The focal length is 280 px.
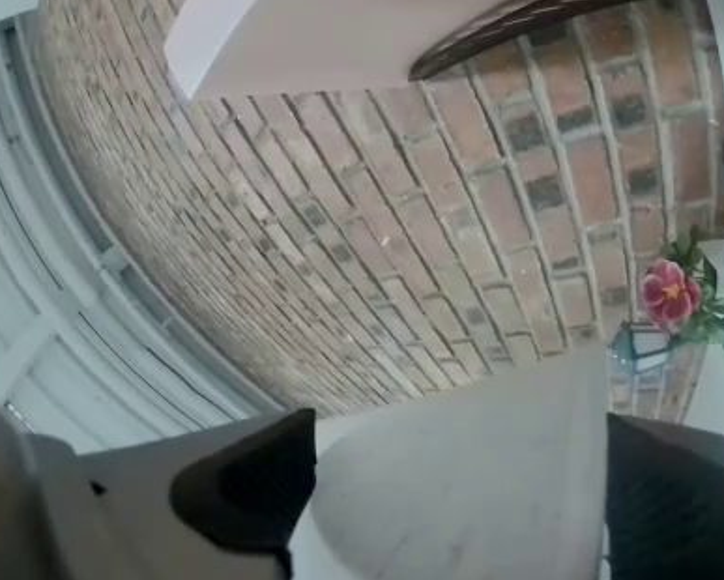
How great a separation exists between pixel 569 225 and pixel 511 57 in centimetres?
20.8

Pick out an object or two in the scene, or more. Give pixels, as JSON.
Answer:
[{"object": "shade", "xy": [453, 554]}]

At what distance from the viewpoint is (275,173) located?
462 millimetres

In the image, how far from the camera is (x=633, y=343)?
0.785 ft

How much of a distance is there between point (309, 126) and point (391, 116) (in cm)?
12.6

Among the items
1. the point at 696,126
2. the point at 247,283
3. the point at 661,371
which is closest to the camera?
the point at 696,126

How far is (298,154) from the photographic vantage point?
1.361 feet

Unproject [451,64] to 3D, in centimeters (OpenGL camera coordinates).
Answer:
(7.7, 23.5, -23.5)

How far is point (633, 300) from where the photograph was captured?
287mm

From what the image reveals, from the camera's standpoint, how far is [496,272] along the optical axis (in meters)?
0.381

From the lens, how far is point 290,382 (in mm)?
1191

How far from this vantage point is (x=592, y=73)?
0.170 metres

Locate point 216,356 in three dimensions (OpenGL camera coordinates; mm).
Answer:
(-769, -338, -1478)

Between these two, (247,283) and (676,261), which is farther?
(247,283)

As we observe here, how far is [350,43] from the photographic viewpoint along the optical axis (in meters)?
0.132

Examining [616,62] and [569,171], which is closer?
[616,62]

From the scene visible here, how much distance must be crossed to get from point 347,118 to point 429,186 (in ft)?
0.456

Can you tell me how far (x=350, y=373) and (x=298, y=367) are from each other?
25.1 cm
